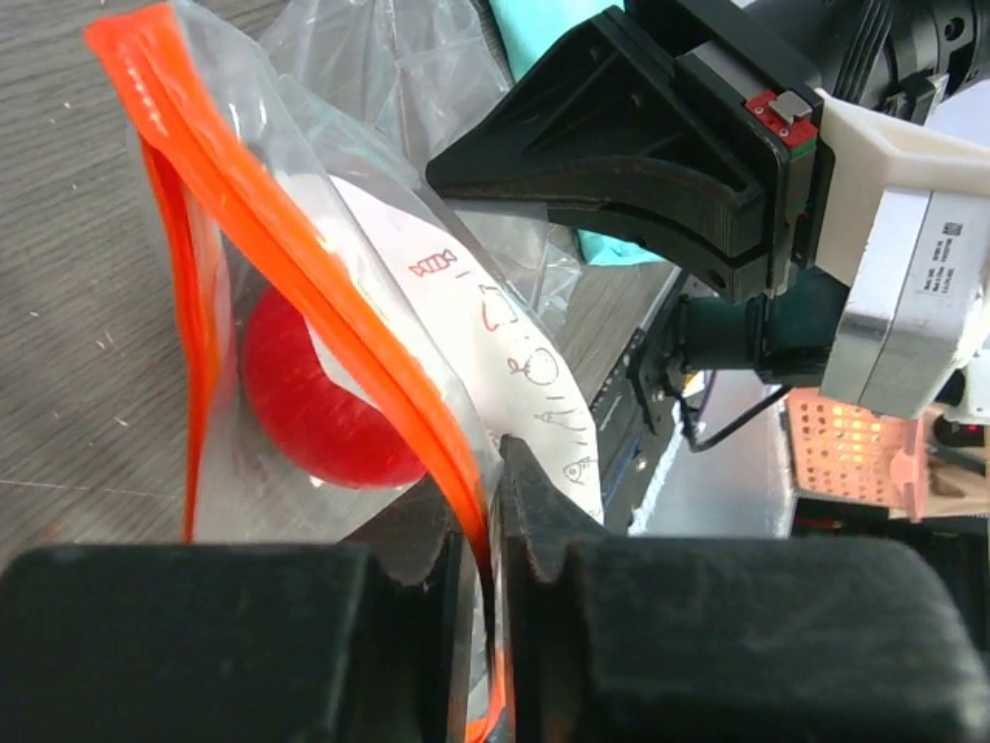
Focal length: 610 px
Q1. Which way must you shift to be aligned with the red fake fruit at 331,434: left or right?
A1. Should be left.

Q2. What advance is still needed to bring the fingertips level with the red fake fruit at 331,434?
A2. The red fake fruit at 331,434 is 16 mm ahead.

